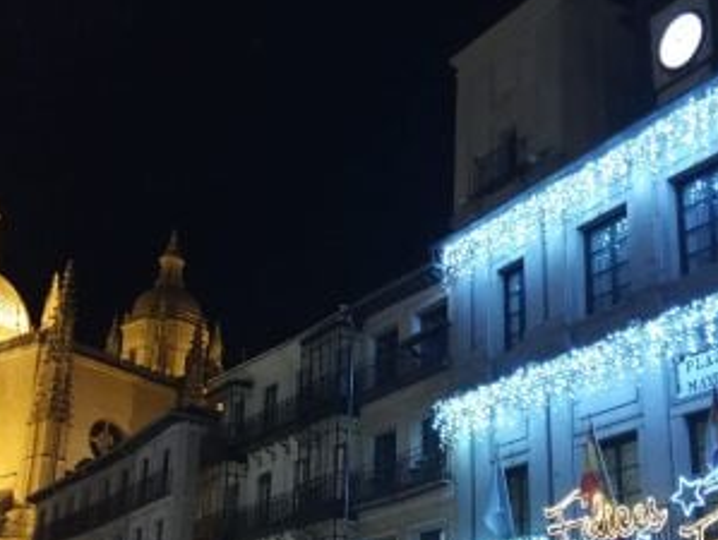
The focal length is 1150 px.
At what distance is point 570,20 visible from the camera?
26.6 meters

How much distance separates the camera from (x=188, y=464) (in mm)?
38519

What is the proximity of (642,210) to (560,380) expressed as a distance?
3759mm

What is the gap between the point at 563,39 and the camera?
86.8 feet

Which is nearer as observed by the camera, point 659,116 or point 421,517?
point 659,116

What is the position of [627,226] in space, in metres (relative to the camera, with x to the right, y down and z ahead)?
(5.29, -0.83, 22.90)

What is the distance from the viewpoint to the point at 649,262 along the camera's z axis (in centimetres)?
2204

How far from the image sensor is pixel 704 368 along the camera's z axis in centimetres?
2039

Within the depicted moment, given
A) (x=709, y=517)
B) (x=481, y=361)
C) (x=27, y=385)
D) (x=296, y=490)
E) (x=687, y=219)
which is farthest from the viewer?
(x=27, y=385)

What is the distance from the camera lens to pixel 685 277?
20.9 meters

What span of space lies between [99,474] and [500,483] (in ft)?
92.7

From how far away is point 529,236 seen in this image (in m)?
25.3

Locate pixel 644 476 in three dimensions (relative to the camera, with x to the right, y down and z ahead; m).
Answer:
(5.29, 3.83, 21.12)

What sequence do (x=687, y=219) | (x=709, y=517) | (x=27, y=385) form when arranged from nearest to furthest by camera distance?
1. (x=709, y=517)
2. (x=687, y=219)
3. (x=27, y=385)

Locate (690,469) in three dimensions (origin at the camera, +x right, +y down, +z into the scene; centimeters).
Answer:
(591, 356, 2038)

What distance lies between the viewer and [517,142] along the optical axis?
27.0 metres

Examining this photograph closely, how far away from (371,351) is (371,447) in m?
2.72

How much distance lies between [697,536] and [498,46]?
14.2m

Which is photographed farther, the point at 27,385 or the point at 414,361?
the point at 27,385

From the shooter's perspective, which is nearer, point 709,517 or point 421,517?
point 709,517

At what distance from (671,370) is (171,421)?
22344mm

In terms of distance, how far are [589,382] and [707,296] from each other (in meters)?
3.52

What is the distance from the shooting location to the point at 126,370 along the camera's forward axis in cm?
7343
